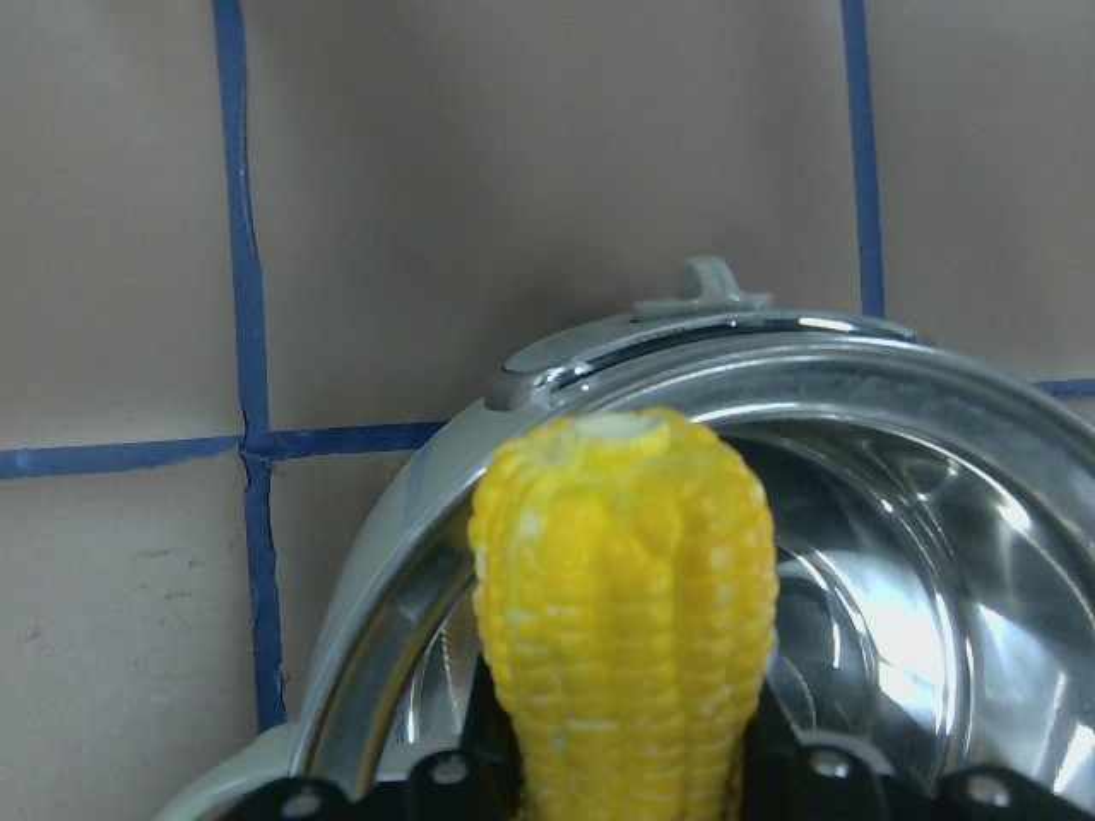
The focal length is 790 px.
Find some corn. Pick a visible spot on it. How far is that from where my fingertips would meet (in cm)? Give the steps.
Where the fingertips would meet: pixel (613, 698), depth ≈ 16.0 cm
Corn: pixel (621, 525), depth ≈ 12.1 cm
Ahead = object depth - fingertip depth = 12.1 - 16.0 = -3.9 cm
Right of the fingertips ≈ -0.2 cm
Down from the fingertips ≈ -4.0 cm
Straight-line distance = √(ahead² + right² + down²) = √((-3.9)² + (-0.2)² + (-4.0)²) = 5.6 cm
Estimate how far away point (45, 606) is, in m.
0.28
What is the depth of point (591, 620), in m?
0.12
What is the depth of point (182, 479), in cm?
28.8
